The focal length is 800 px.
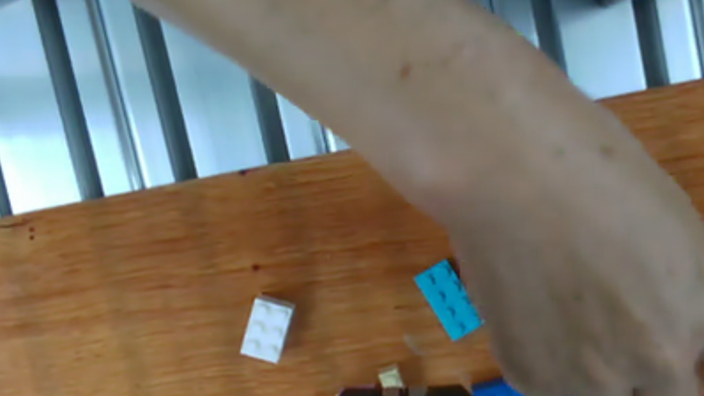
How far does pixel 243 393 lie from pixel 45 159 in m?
0.13

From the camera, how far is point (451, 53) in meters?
0.21

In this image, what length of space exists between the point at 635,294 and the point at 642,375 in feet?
0.10

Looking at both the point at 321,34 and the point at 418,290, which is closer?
the point at 321,34

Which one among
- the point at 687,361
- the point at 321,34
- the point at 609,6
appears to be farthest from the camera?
the point at 609,6

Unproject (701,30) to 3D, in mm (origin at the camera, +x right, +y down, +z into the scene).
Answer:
(143, -68, 319)

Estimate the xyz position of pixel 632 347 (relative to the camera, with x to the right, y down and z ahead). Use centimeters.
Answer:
(8.4, 4.5, 23.6)

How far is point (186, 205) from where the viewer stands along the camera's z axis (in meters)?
0.34

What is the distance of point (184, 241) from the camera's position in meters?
0.35

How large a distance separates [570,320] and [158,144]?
19.1 cm

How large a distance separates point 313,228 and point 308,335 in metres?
0.05

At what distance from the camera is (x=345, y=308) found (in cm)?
34.3

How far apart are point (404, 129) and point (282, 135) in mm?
128

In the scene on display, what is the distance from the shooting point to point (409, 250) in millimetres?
338

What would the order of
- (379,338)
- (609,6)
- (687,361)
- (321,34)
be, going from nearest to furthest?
(321,34), (687,361), (609,6), (379,338)

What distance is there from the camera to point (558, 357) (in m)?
0.24

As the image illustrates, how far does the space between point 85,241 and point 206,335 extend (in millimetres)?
64

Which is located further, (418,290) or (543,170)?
(418,290)

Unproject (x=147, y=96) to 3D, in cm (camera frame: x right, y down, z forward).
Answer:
(-8.5, -4.3, 34.2)

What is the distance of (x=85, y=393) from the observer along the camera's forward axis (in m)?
0.36

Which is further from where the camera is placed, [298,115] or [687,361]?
[298,115]

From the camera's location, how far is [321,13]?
20.7cm

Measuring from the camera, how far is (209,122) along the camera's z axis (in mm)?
341
